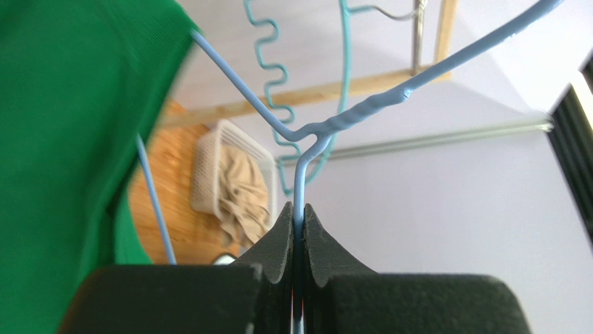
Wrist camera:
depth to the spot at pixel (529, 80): 0.69 meters
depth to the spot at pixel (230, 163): 0.81 meters
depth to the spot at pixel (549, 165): 0.79 meters
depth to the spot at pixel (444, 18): 0.34 meters
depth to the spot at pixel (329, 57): 0.64 meters
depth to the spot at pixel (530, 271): 0.72 meters
